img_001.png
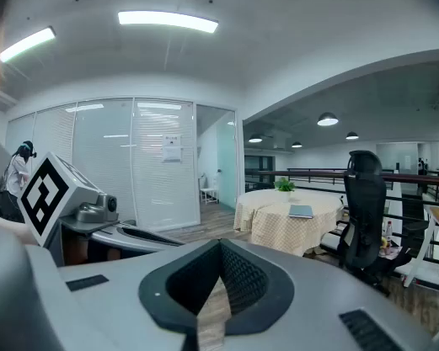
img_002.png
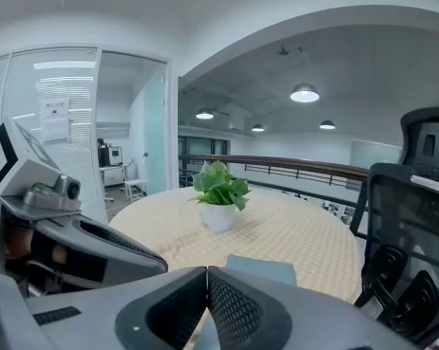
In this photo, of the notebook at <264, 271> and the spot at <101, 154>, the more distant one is the spot at <101, 154>.
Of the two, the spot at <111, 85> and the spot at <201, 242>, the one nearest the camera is the spot at <201, 242>.
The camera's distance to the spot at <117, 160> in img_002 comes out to 10 feet.
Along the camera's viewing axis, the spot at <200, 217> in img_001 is 9 feet out.
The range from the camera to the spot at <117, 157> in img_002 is 10 feet.
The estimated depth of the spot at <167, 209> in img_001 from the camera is 7 feet.
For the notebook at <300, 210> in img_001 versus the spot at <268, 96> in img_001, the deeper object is the spot at <268, 96> in img_001.
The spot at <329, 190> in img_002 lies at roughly 16 feet from the camera.
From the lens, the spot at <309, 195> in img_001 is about 4 feet away.
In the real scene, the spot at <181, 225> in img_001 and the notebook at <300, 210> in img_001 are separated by 7 feet, point to point.
